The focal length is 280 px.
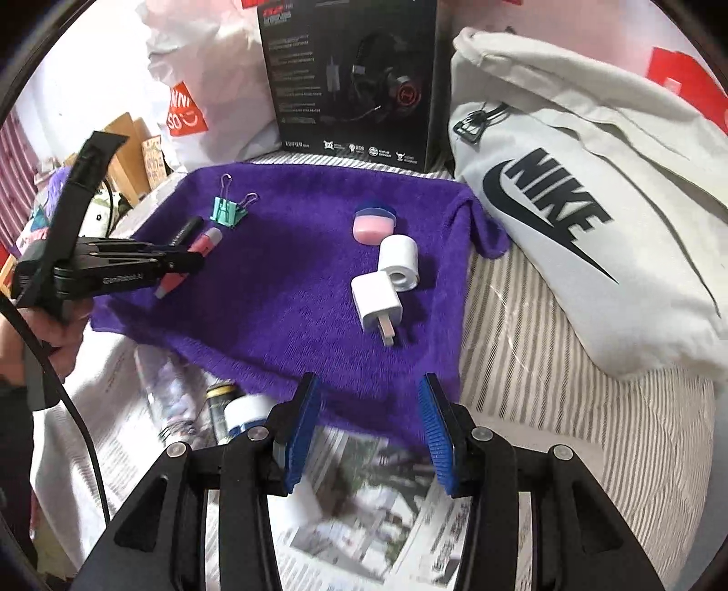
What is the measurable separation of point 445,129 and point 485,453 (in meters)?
0.327

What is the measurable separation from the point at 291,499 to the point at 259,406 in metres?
0.052

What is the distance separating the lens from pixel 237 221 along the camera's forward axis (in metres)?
0.252

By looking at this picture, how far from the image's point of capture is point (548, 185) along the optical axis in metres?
0.158

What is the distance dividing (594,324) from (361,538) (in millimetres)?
210

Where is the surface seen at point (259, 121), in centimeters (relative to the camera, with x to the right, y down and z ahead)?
(-15.2, -26.0, 29.9)

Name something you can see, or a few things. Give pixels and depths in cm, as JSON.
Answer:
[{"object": "pink jar", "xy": [373, 223], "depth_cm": 22.0}, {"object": "white bottle", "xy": [245, 411], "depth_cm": 13.0}, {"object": "white roll", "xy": [399, 261], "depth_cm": 18.4}, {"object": "dark can", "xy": [218, 400], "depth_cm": 15.7}, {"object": "grey Nike bag", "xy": [591, 205], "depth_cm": 13.2}, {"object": "white plug adapter", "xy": [376, 303], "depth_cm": 16.9}]

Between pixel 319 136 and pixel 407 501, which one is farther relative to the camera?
pixel 319 136

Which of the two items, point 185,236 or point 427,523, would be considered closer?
point 427,523

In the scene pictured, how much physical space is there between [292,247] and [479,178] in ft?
0.597

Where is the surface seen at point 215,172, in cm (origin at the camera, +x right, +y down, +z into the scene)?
(-18.9, -16.8, 27.5)

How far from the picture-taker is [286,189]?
0.875 ft

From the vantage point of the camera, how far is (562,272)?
0.567 ft

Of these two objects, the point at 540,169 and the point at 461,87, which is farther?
the point at 461,87

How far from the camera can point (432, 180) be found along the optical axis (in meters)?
0.226

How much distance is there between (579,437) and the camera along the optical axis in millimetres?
140

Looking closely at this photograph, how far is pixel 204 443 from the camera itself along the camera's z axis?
0.150 meters

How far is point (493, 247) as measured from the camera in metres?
0.225
